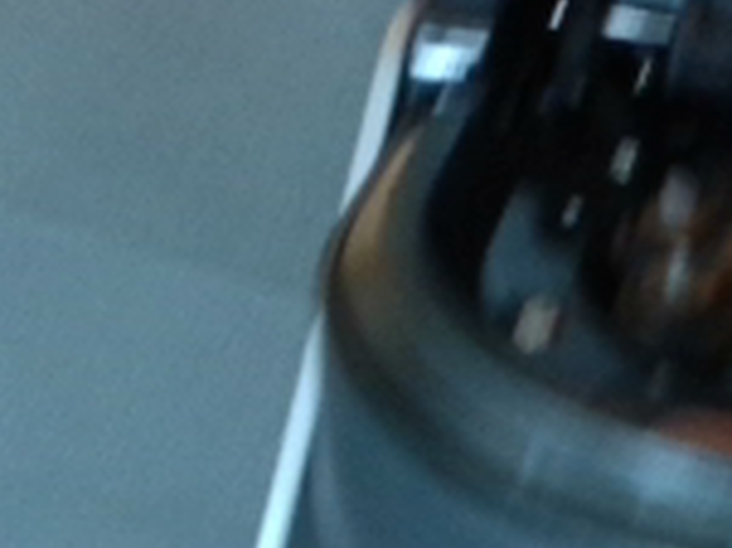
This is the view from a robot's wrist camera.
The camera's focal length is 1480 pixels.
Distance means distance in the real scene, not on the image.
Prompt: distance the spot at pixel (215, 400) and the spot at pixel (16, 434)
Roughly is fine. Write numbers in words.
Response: seven centimetres

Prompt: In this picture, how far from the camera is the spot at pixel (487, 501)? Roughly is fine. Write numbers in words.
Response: fifteen centimetres

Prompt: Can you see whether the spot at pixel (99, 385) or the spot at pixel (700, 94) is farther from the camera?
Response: the spot at pixel (99, 385)

